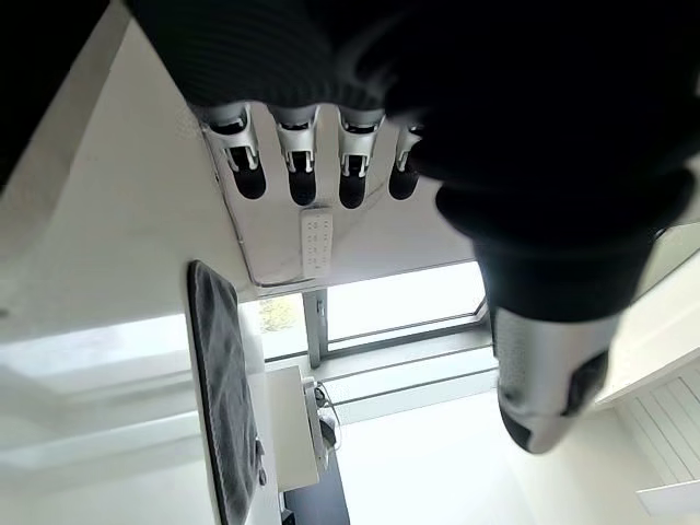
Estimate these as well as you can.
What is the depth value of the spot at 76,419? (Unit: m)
0.138
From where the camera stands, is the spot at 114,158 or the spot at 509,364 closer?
spot at 509,364
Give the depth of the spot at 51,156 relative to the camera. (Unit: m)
0.148
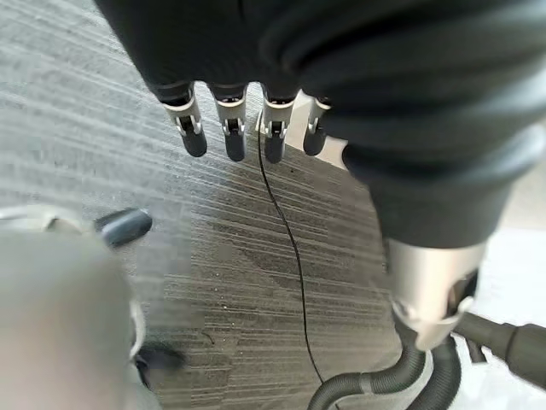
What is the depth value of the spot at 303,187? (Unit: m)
0.736
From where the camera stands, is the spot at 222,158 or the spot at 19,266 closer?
spot at 19,266
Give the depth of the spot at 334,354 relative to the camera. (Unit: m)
0.851
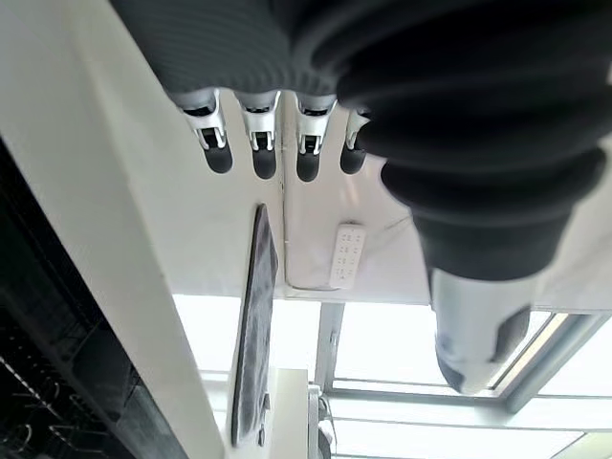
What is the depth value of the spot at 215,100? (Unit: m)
0.100
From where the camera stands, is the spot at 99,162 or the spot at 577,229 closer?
spot at 99,162
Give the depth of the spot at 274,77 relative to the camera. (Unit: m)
0.071
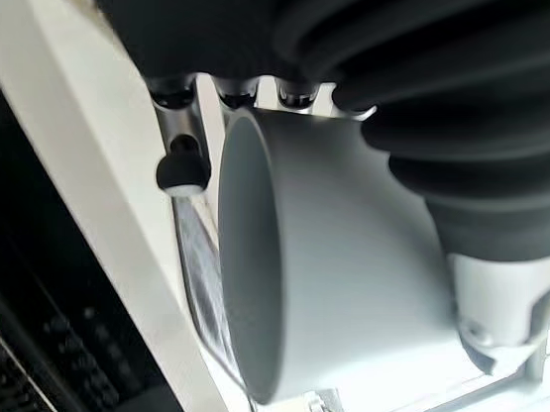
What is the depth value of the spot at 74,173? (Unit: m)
0.236
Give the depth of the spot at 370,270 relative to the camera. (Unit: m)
0.078
